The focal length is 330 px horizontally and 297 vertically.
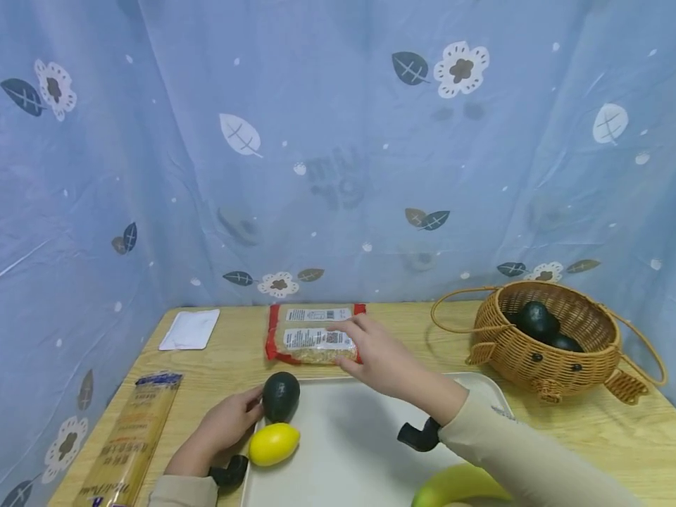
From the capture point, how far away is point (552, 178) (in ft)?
1.98

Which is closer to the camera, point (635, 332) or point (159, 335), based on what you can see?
point (635, 332)

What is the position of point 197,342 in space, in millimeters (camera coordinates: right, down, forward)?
(-295, 208, 694)

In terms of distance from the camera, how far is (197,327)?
0.73 m

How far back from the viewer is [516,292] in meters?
0.70

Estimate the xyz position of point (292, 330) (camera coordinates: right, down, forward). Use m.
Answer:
(-0.092, 0.176, 0.673)

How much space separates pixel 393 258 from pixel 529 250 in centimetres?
29.5

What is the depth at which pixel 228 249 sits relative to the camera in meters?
0.69

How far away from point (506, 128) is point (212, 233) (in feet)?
1.89

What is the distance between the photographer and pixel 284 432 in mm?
495

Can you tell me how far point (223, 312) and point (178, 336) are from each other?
12.0cm

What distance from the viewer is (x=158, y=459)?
510 millimetres

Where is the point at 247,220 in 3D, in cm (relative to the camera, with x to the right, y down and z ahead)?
(-17.7, -7.3, 64.9)

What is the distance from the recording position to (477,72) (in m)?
0.49

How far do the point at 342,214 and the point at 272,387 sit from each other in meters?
0.37

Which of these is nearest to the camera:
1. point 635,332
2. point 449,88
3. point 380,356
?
point 380,356

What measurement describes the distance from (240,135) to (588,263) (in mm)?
793

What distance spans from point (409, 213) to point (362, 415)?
409mm

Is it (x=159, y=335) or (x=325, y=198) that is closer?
(x=325, y=198)

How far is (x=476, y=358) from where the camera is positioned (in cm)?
57.4

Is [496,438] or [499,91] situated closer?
[496,438]

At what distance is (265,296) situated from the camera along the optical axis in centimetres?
78.9

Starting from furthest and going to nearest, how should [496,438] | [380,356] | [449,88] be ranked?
1. [449,88]
2. [380,356]
3. [496,438]
